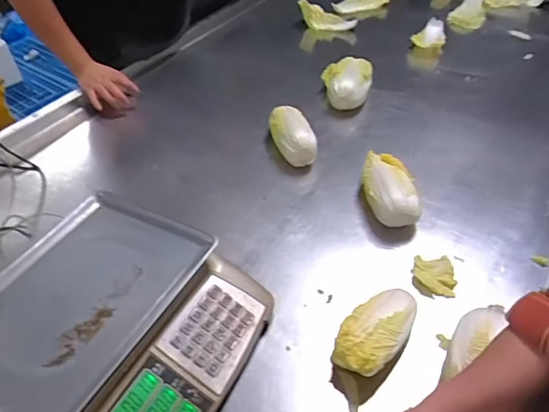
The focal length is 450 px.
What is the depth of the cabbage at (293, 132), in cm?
94.7
